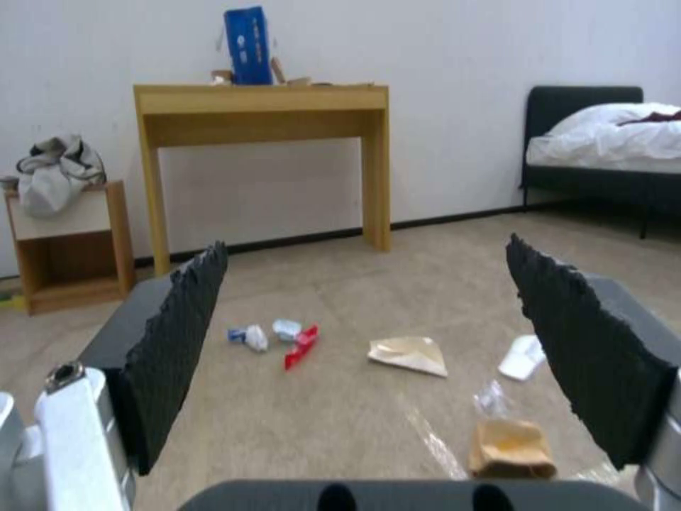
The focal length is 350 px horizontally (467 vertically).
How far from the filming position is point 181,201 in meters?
2.21

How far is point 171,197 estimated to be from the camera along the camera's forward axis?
218.5cm

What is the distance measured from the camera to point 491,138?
9.421 ft

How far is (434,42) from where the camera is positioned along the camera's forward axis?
259.3 centimetres

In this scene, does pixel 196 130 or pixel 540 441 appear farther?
pixel 196 130

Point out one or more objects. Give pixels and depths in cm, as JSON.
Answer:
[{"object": "red wrapper", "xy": [301, 346], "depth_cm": 120.6}, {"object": "bed", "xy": [603, 149], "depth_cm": 245.0}]

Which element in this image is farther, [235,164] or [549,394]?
[235,164]

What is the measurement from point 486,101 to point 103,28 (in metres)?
2.67

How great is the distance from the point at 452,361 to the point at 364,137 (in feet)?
4.98

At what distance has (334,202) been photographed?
2536 mm

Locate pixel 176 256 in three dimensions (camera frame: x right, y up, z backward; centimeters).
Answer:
(-105.7, -0.4, -221.1)

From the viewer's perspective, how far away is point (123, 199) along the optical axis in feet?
6.29

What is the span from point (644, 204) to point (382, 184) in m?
1.72

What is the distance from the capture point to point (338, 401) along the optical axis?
0.99 metres

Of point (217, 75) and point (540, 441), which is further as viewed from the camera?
point (217, 75)

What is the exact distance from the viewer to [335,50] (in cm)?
237.6

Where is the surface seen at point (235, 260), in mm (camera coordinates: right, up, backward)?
(-674, -24, -2189)

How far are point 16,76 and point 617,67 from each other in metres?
4.58
